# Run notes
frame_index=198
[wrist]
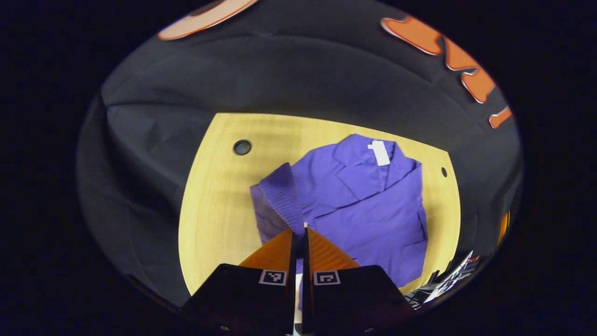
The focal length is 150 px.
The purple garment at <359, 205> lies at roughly 37.5 cm from the camera.
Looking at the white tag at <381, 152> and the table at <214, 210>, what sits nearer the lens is the table.
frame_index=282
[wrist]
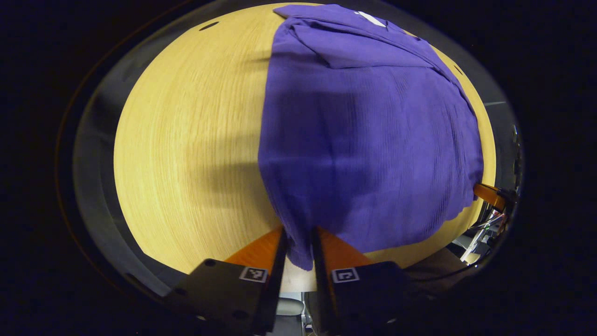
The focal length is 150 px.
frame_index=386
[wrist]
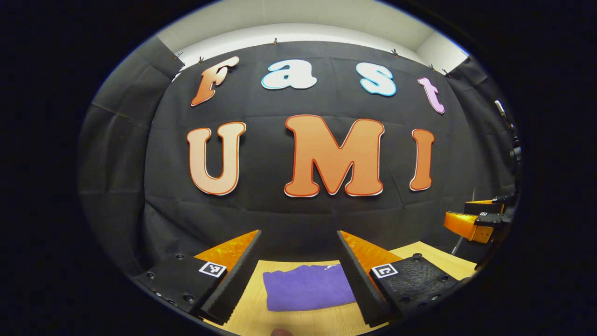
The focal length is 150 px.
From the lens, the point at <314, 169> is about 52.2 cm away.
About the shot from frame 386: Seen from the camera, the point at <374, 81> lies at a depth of 51.8 cm.
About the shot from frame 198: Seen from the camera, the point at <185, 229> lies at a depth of 30.1 cm.
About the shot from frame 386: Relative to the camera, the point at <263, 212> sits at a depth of 55.4 cm.
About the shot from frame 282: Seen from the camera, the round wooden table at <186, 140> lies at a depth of 12.7 cm.
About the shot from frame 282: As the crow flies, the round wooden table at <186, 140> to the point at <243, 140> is 7.1 cm.
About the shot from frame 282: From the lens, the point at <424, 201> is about 13.6 cm away.
